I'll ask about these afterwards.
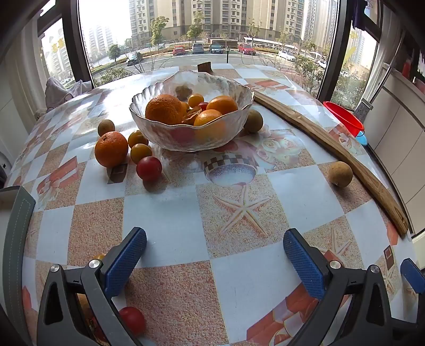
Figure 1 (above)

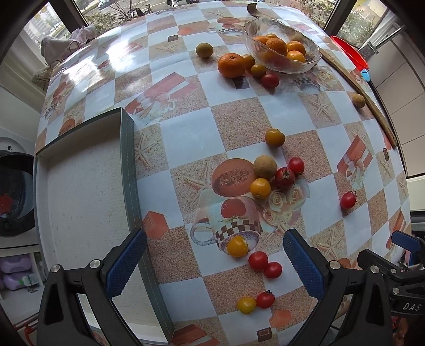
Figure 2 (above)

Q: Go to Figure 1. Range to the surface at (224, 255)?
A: about 10.4 cm
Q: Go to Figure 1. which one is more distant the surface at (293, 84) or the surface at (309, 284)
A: the surface at (293, 84)
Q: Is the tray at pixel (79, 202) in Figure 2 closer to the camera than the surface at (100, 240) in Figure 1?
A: no
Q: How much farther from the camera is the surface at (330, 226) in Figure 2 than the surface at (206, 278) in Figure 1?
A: 7.2 cm
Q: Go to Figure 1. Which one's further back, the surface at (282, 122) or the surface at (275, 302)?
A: the surface at (282, 122)
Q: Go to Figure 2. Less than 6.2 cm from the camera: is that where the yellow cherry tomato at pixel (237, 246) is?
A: no
